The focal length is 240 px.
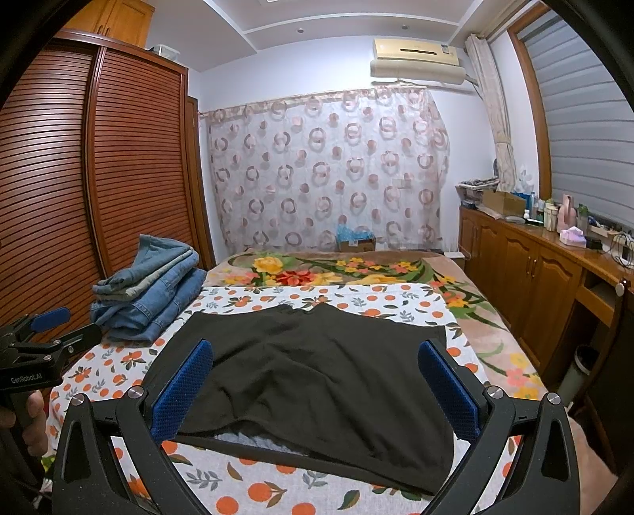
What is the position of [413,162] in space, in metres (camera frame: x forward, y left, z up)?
(1.756, -0.812, 0.886)

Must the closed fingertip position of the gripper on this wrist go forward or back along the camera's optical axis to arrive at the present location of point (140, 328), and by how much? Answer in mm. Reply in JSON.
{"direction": "forward", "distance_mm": 115}

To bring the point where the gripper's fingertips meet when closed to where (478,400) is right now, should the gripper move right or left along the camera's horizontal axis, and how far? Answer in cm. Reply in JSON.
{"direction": "right", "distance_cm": 5.4}

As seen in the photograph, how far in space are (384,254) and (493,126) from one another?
60.49 inches

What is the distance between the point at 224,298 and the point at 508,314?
158.7 cm

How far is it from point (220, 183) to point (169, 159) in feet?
3.12

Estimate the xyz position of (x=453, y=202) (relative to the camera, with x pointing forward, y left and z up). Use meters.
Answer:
(1.794, -1.175, 0.585)

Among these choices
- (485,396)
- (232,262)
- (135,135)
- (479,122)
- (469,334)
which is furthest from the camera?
(479,122)

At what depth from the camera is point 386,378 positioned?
15.1cm

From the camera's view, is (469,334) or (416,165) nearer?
(469,334)

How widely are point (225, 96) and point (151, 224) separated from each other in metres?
1.63

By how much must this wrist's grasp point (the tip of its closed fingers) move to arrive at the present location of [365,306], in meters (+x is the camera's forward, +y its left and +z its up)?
(0.128, -0.053, -0.001)

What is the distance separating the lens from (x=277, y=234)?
212.4cm

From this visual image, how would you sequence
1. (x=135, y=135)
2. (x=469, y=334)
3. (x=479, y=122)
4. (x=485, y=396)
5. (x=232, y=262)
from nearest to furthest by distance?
(x=485, y=396) < (x=469, y=334) < (x=135, y=135) < (x=232, y=262) < (x=479, y=122)

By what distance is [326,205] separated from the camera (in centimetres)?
199.2

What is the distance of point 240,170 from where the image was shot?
1998mm

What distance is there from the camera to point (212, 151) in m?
1.97

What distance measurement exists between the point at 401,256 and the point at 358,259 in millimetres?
256

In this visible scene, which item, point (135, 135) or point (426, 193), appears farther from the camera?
point (426, 193)

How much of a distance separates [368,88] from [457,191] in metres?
1.17

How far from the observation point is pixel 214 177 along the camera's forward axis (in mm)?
2039

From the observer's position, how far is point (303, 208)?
79.84 inches

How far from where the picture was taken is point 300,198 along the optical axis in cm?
200.6

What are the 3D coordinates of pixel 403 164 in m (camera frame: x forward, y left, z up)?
(1.782, -0.723, 0.864)

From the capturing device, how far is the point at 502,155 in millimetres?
1344

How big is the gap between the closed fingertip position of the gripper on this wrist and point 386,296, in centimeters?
17.0

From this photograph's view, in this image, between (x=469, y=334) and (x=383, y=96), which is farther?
(x=383, y=96)
